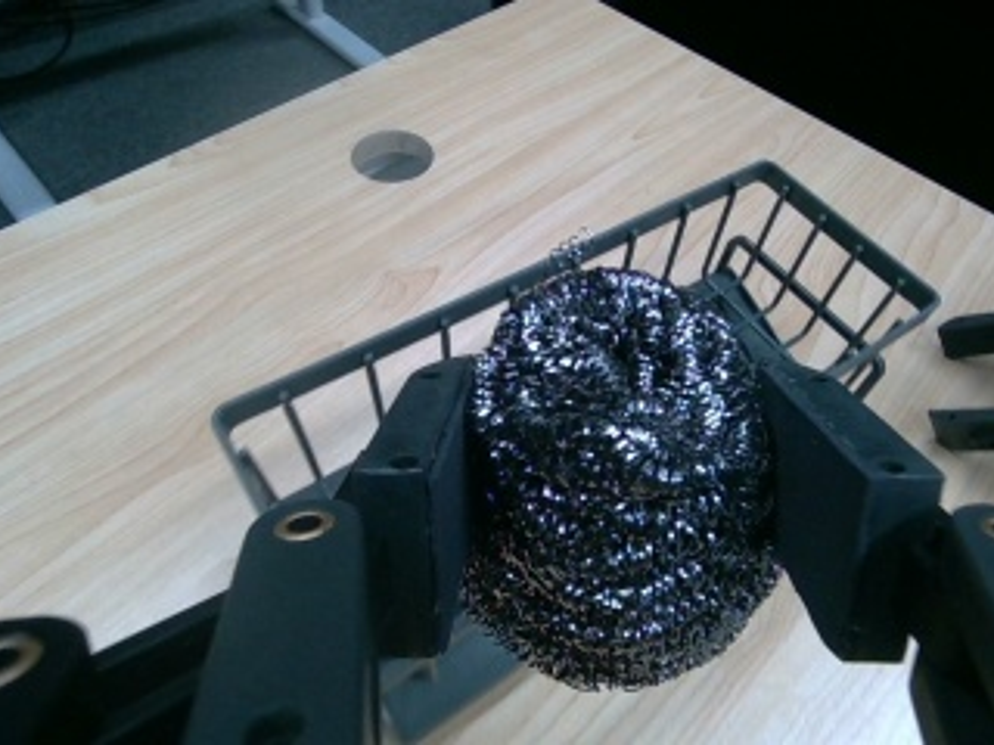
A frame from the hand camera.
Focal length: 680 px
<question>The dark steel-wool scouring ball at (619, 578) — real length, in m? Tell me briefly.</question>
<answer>The physical length of the dark steel-wool scouring ball at (619, 578) comes to roughly 0.062 meters.</answer>
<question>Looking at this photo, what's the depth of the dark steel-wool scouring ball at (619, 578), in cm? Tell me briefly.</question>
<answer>The dark steel-wool scouring ball at (619, 578) appears at a camera distance of 8.7 centimeters.</answer>
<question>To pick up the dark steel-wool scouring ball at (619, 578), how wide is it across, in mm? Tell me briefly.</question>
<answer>The physical width of the dark steel-wool scouring ball at (619, 578) comes out to 39 millimeters.</answer>
